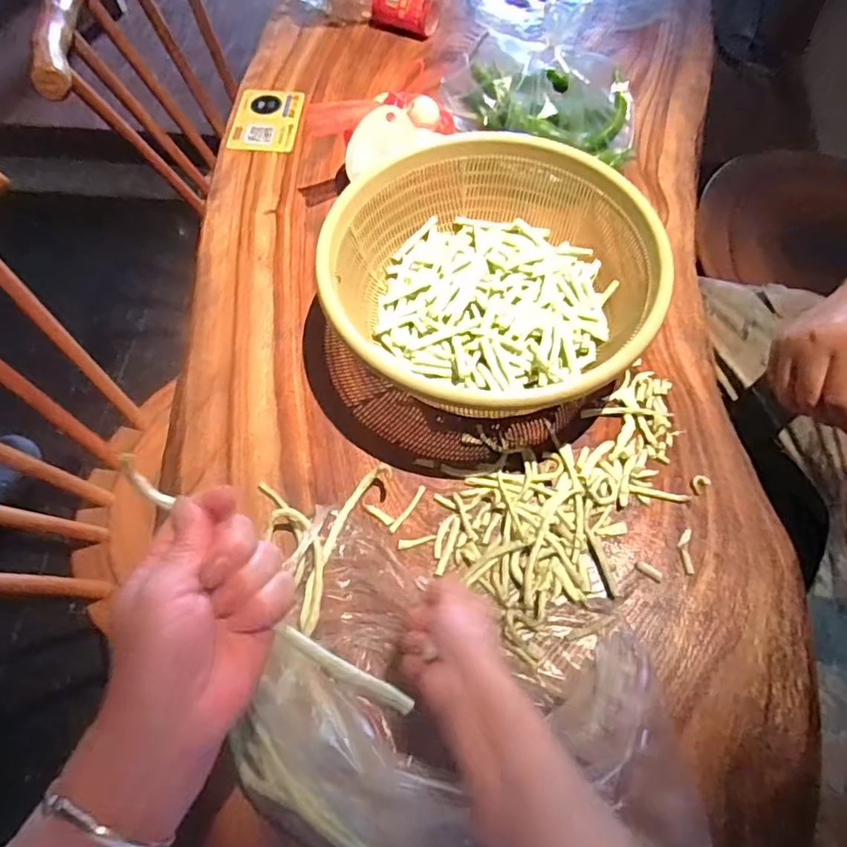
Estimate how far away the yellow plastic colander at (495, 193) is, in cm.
58.9
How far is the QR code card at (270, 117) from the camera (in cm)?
80.7
